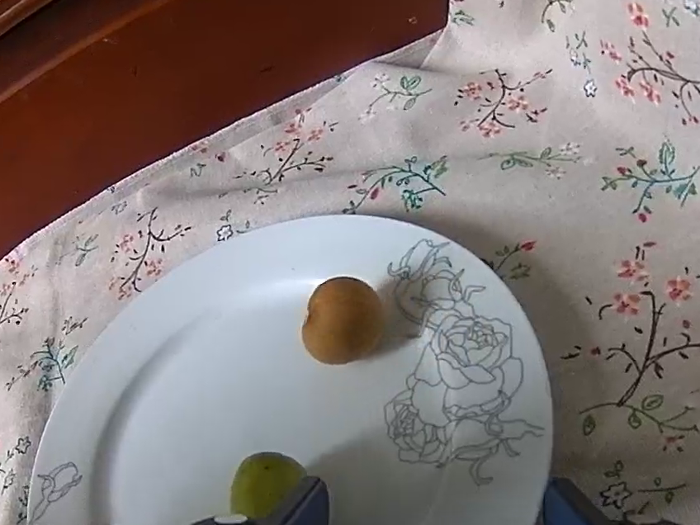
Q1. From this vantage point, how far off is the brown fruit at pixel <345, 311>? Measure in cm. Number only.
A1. 20.8

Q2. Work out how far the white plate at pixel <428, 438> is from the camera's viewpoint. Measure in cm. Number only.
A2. 19.6

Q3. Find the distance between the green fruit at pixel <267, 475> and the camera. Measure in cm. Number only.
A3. 17.2

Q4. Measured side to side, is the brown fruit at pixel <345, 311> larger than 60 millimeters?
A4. nope

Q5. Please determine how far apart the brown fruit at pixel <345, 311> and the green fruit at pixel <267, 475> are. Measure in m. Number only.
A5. 0.064

